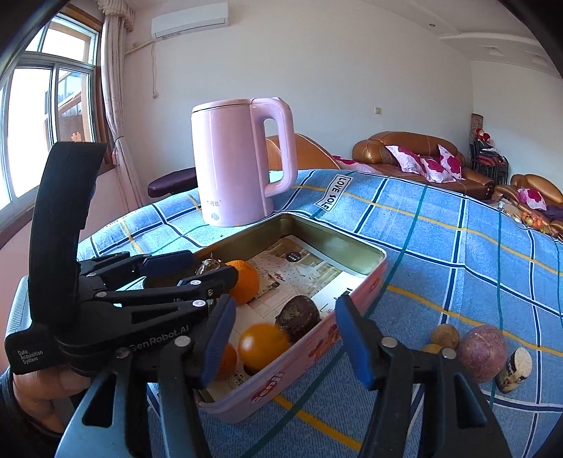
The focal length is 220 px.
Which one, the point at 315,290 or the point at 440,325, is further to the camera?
the point at 315,290

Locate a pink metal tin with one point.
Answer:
(352, 282)

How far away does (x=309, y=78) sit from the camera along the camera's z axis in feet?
5.960

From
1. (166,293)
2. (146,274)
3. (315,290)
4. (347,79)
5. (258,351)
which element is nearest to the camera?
(166,293)

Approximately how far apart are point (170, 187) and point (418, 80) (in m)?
3.408

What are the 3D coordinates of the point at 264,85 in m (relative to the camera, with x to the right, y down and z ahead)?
(-0.200, -1.595, 1.773)

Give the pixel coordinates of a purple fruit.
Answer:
(481, 352)

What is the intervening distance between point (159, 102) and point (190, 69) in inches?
18.07

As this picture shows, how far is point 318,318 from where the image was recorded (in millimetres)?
162

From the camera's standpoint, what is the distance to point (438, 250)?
0.798 ft

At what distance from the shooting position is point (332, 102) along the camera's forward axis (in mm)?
1997

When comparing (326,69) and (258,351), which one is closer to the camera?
(258,351)

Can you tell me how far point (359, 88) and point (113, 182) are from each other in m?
2.798

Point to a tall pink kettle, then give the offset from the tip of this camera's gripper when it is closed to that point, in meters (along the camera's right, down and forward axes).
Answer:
(243, 162), offset (-0.067, -0.165, 0.197)

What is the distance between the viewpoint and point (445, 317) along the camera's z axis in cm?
16.5

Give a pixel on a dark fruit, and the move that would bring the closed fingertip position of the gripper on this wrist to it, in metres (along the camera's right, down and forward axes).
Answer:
(298,314), offset (0.010, 0.020, 0.034)

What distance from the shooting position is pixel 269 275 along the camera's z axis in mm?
245

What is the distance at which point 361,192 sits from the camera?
362 mm

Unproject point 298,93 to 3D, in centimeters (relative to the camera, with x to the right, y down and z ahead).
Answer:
(14.9, -157.4, 188.3)

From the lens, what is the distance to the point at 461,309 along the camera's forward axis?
0.540 feet

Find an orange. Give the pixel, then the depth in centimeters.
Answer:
(263, 347), 13.1 centimeters

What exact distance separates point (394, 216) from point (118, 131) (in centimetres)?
219.7
